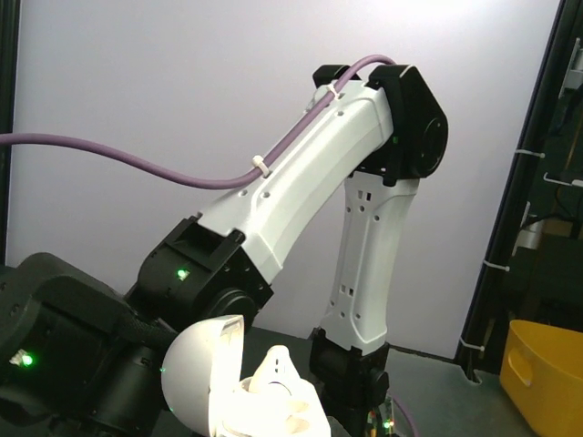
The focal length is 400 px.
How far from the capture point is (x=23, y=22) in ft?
2.536

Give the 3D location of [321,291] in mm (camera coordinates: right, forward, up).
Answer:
(58, 796, -147)

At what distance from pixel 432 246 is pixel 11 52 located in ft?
3.021

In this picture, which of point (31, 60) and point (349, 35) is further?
point (31, 60)

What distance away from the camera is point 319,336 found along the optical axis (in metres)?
0.462

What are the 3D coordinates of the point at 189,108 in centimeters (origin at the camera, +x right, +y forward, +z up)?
(-20.1, 77.1, 21.6)

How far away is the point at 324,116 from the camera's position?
31.8 cm

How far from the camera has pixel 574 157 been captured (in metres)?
0.694

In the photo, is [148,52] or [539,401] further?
[148,52]

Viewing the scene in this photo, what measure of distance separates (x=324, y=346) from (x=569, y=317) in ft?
1.909

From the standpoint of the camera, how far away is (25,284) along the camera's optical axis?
186 mm

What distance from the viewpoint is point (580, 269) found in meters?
0.761

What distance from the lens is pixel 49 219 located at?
2.727 feet

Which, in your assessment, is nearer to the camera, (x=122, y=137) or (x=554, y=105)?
(x=554, y=105)

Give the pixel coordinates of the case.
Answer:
(246,401)

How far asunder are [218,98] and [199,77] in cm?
5.5

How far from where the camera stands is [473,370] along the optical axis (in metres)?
0.766

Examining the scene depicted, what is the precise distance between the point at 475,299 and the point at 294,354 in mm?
358
